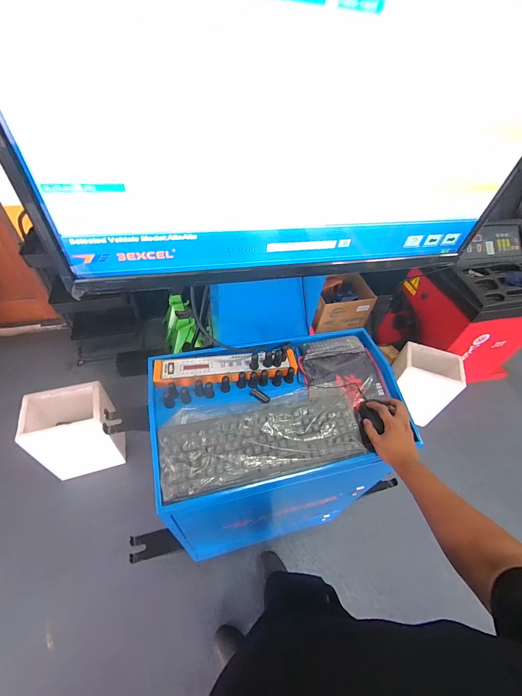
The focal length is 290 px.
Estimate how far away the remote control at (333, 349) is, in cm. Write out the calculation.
Edges: (302, 352), (362, 343)
True span across the line of sight ≈ 16.6 cm
Span in the image = √((362 − 302)² + (352 − 343)²) = 61 px
Depth = focal length × true span ÷ span in the image = 290 × 16.6 ÷ 61 = 78.9 cm
